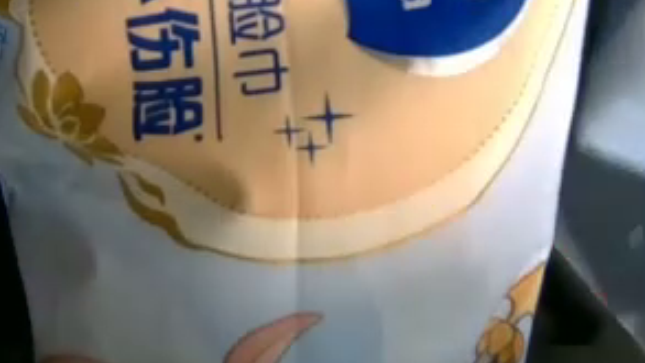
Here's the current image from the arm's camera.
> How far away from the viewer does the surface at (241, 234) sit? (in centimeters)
6.7 cm
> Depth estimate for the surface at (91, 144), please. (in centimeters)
6.4 cm
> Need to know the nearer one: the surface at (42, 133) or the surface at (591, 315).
The surface at (42, 133)
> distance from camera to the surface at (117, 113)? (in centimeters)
6.3 cm
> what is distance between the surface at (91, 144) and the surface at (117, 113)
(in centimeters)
0.4 cm
